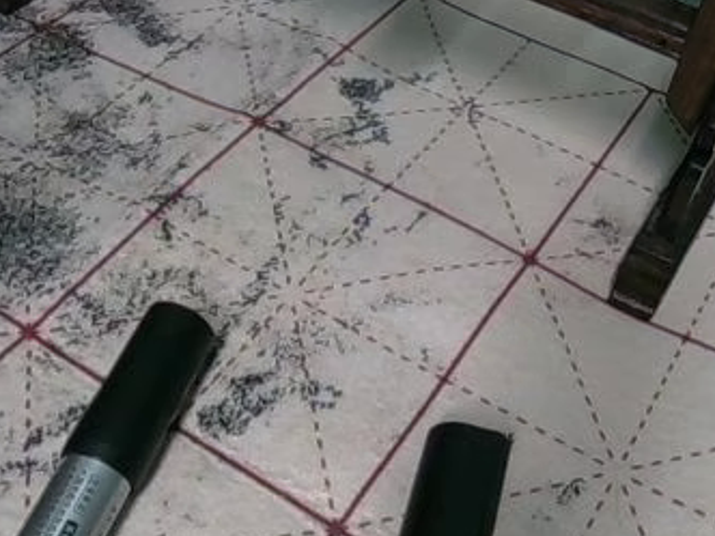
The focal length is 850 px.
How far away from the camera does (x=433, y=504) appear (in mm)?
180

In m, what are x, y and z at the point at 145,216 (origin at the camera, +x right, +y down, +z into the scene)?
(-0.061, -0.015, 0.252)

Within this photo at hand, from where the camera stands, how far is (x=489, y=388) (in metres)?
0.215

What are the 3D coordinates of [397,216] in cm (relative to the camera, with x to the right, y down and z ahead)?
(1.2, -1.5, 25.4)

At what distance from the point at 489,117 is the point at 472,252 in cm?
6.2

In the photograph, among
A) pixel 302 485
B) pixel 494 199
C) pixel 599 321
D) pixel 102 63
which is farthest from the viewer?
pixel 102 63

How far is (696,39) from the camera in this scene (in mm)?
220

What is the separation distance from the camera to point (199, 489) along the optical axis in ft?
0.647

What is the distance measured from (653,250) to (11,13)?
0.241 m

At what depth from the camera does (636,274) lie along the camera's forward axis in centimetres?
22.5

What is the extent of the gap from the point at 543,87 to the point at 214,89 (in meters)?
0.112

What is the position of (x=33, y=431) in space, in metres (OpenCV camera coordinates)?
(-0.078, 0.040, 0.207)

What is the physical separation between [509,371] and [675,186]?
0.066 meters

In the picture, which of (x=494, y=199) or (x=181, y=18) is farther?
(x=181, y=18)

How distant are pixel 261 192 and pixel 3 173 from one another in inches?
3.10

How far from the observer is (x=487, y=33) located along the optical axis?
0.317 meters

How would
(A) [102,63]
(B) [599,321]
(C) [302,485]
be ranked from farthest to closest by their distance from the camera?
1. (A) [102,63]
2. (B) [599,321]
3. (C) [302,485]

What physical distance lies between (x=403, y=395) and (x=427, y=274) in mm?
41

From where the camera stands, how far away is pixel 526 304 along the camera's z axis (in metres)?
0.233

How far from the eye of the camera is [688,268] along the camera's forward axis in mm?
244

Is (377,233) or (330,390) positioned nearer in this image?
(330,390)

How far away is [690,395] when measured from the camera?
0.214m
